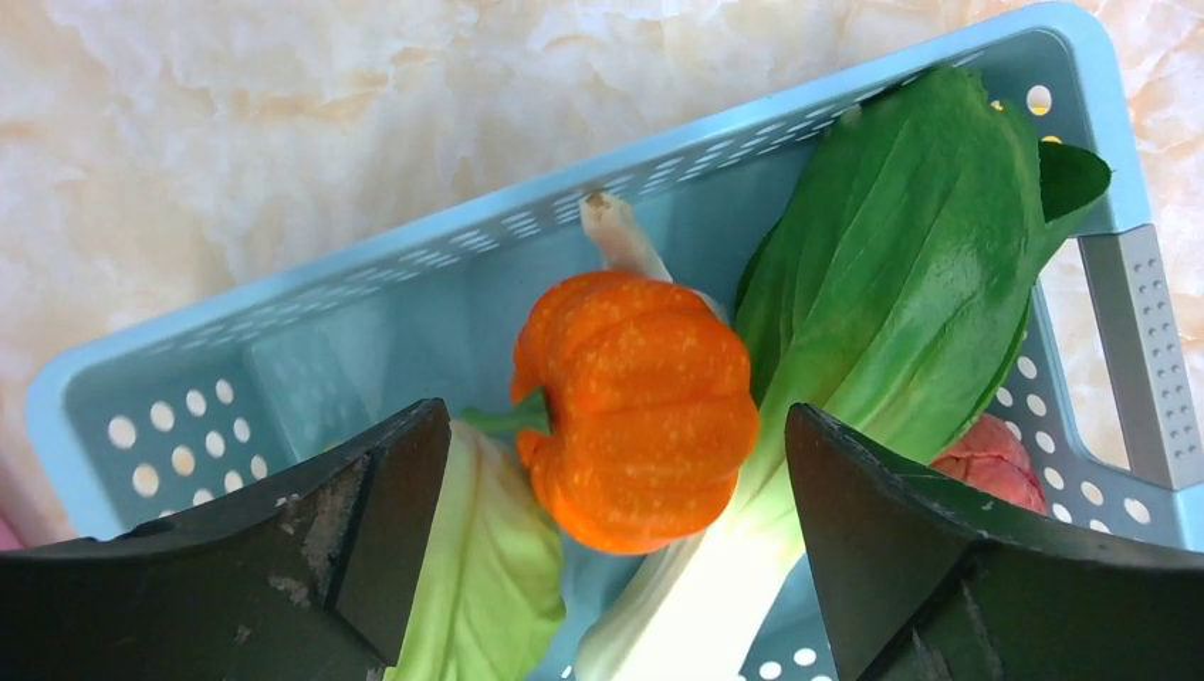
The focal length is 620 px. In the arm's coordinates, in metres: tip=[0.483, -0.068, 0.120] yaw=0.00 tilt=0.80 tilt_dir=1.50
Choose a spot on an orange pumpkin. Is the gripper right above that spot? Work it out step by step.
Orange pumpkin: at (629, 382)
Spot straight below the gripper: (611, 418)
Offset right in the image ≈ 0.005 m
Offset up in the image ≈ 0.009 m
Image right, in the arm's axes = (cos(yaw), sin(yaw)) = (cos(0.00), sin(0.00)) = (1.000, 0.000)
Image up, in the arm's axes = (-sin(yaw), cos(yaw)) = (0.000, 1.000)
Move = offset right · image right + offset up · image up = 0.005 · (1.000, 0.000) + 0.009 · (0.000, 1.000) = (0.005, 0.009) m
Goal = tip + move = (0.483, -0.068) + (0.005, 0.009) = (0.488, -0.059) m
Length of the move = √(0.005² + 0.009²) = 0.010 m
Lined up (within 0.02 m)? 0.010 < 0.02, so yes
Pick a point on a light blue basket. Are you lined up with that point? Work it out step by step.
Light blue basket: at (215, 393)
Spot straight below the gripper: (611, 418)
Offset right in the image ≈ -0.130 m
Offset up in the image ≈ -0.003 m
Image right, in the arm's axes = (cos(yaw), sin(yaw)) = (cos(0.00), sin(0.00)) = (1.000, 0.000)
Image up, in the arm's axes = (-sin(yaw), cos(yaw)) = (0.000, 1.000)
Move = offset right · image right + offset up · image up = -0.130 · (1.000, 0.000) + (-0.003) · (0.000, 1.000) = (-0.130, -0.003) m
Goal = tip + move = (0.483, -0.068) + (-0.130, -0.003) = (0.353, -0.071) m
Length of the move = √((-0.130)² + (-0.003)²) = 0.130 m
Lined up (within 0.02 m)? 0.130 ≥ 0.02, so no
